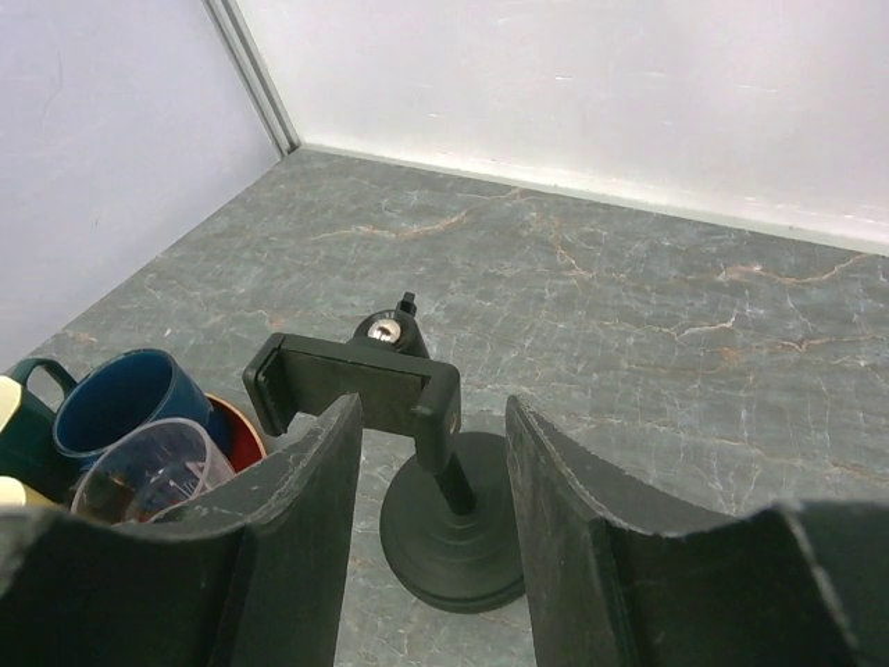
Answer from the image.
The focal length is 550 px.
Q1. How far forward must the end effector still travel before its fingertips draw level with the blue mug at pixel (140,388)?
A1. 15.3 centimeters

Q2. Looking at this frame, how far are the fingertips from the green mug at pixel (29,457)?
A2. 32.7 centimeters

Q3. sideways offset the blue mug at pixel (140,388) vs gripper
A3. left: 22.3 centimeters

